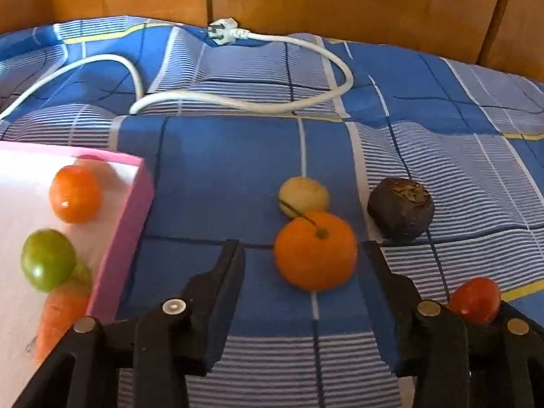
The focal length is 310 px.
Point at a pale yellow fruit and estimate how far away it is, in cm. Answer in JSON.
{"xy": [304, 195], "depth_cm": 17.0}
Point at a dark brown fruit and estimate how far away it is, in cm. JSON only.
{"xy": [400, 211], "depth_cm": 16.8}
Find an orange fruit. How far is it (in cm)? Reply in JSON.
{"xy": [75, 193], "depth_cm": 13.7}
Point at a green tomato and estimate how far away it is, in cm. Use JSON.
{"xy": [48, 259], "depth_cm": 10.6}
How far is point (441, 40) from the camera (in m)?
0.377
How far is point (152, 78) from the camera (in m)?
0.269
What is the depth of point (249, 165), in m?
0.198
